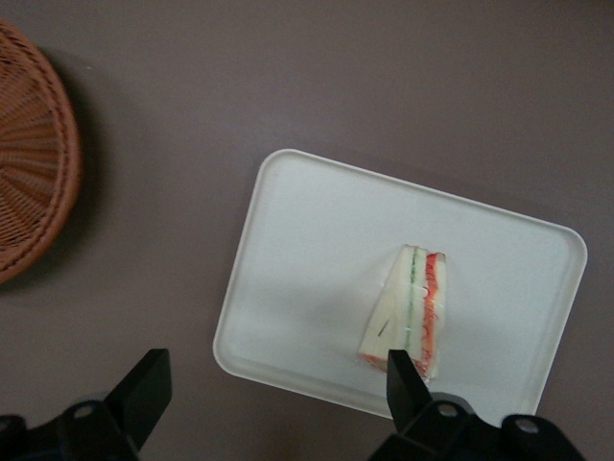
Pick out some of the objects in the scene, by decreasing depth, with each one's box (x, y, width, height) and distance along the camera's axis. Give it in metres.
white rectangular tray: [214, 150, 373, 275], 0.422 m
brown wicker basket: [0, 19, 81, 263], 0.407 m
wrapped sandwich: [359, 245, 87, 135], 0.381 m

